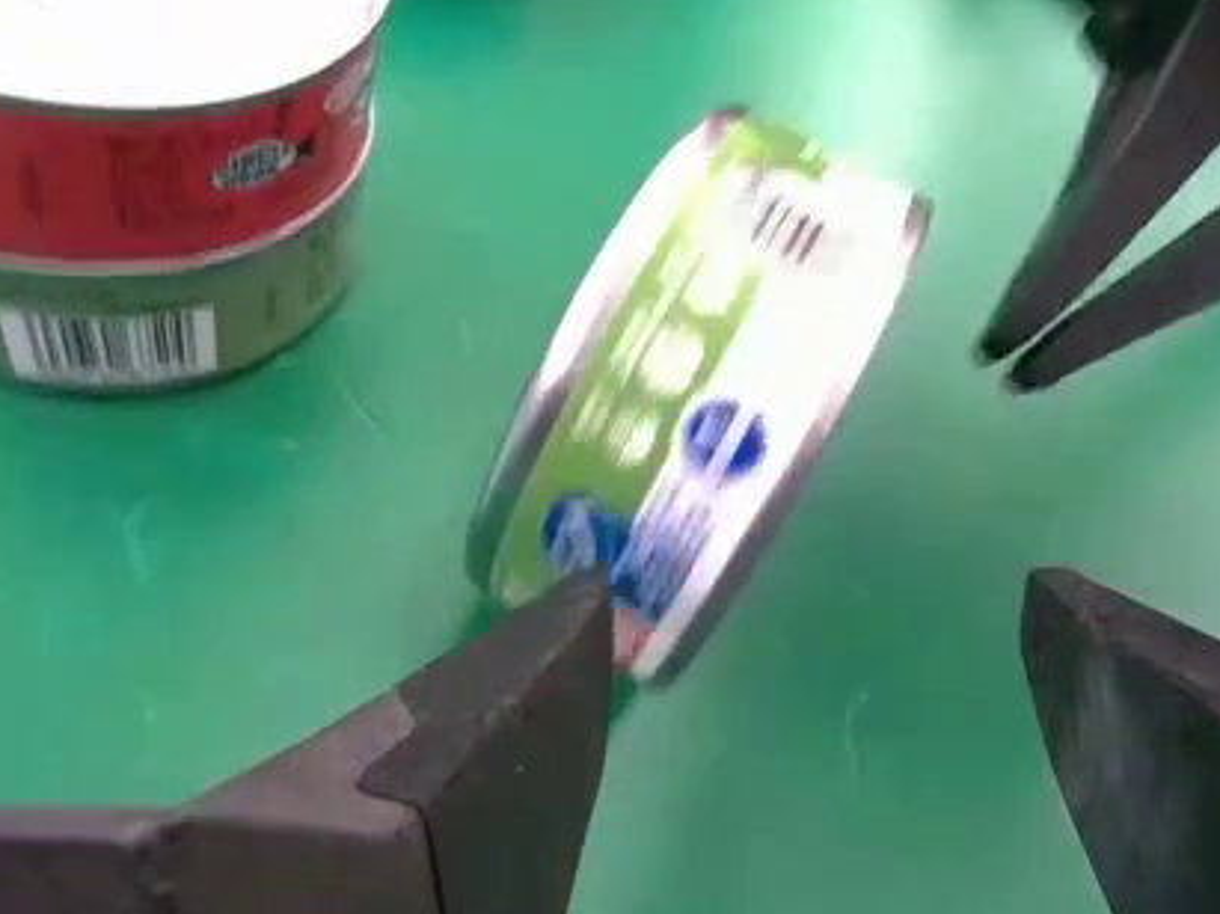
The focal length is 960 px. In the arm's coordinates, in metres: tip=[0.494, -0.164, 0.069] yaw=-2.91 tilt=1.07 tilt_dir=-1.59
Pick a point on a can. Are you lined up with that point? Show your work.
Can: pixel (737, 295)
Where the gripper would land if lowered straight down: (633, 780)
Error right in the picture ≈ -0.016 m, ignoring height (the point only appears right of the landing spot because of the viewpoint)
Error up in the picture ≈ 0.034 m
Picture right, in the arm's axes = (cos(yaw), sin(yaw)) = (cos(-2.91), sin(-2.91)) = (-0.973, -0.230)
Picture up, in the arm's axes = (-sin(yaw), cos(yaw)) = (0.230, -0.973)
Move = error right × picture right + error up × picture up = -0.016 × (-0.973, -0.230) + 0.034 × (0.230, -0.973) = (0.023, -0.029) m
Goal = tip + move = (0.494, -0.164) + (0.023, -0.029) = (0.517, -0.193) m
Length of the move = √(0.023² + (-0.029)²) = 0.037 m
Lined up (within 0.02 m)? 0.037 ≥ 0.02, so no
